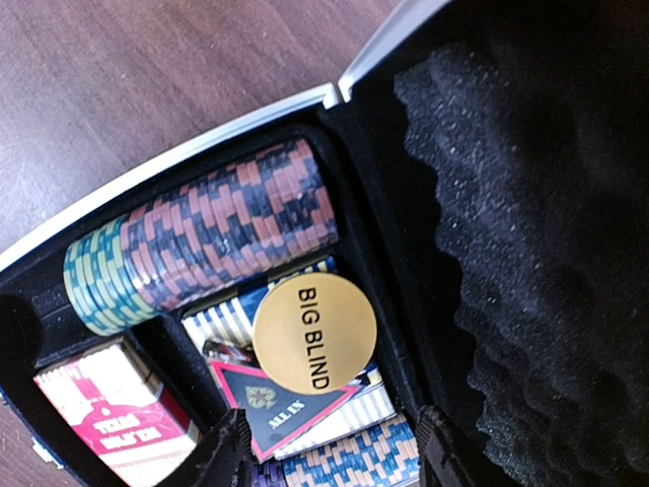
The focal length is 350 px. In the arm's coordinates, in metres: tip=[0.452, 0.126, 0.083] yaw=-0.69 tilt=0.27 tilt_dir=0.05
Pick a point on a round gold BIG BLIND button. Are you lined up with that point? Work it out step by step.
Round gold BIG BLIND button: at (315, 333)
Going straight down, the gripper lands at: (317, 367)
Error right in the image: about 0.001 m
Error up in the image: about 0.013 m
Image right, in the arm's axes = (cos(yaw), sin(yaw)) = (cos(-0.69), sin(-0.69)) = (0.771, -0.637)
Image up, in the arm's axes = (-sin(yaw), cos(yaw)) = (0.637, 0.771)
Move = error right * image right + error up * image up = 0.001 * (0.771, -0.637) + 0.013 * (0.637, 0.771) = (0.009, 0.009) m
Goal = tip + move = (0.452, 0.126) + (0.009, 0.009) = (0.461, 0.135) m
Length of the move = sqrt(0.009^2 + 0.009^2) = 0.013 m
Lined up (within 0.02 m)? 0.013 < 0.02, so yes
